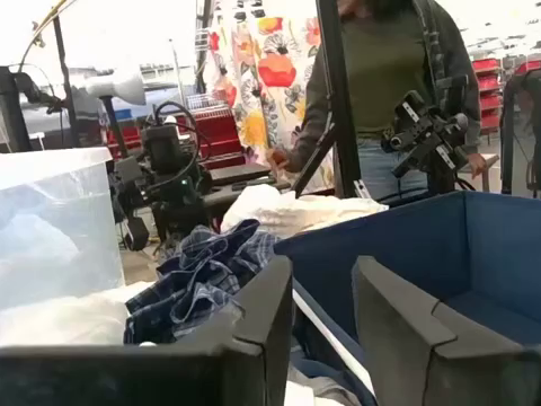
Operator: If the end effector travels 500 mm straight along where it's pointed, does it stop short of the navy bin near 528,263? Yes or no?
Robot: No.
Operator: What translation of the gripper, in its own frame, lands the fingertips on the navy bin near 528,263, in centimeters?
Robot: 24.3 cm to the right, 13.3 cm down, 24.6 cm forward.
